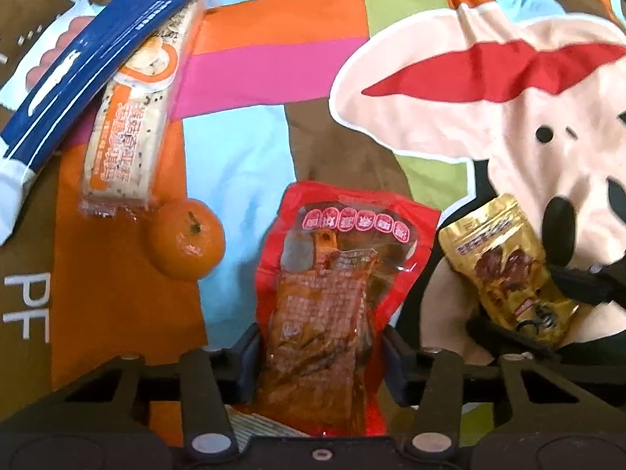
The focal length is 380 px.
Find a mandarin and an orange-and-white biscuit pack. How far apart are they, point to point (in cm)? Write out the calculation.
Mandarin: pixel (187, 238), depth: about 15.1 cm
Orange-and-white biscuit pack: pixel (136, 108), depth: about 15.2 cm
Gap in the image plane: about 6.8 cm
Depth gap = 15.2 - 15.1 = 0.1 cm
Distance = sqrt(gap in the image plane^2 + depth gap^2) = sqrt(6.8^2 + 0.1^2) = 6.8 cm
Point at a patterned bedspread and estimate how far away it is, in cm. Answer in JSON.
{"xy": [493, 108], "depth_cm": 24.6}
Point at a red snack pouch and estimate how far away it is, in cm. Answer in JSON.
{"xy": [343, 269], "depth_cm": 13.7}
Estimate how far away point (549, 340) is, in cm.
18.1
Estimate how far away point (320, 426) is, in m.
0.11
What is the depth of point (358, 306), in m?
0.13
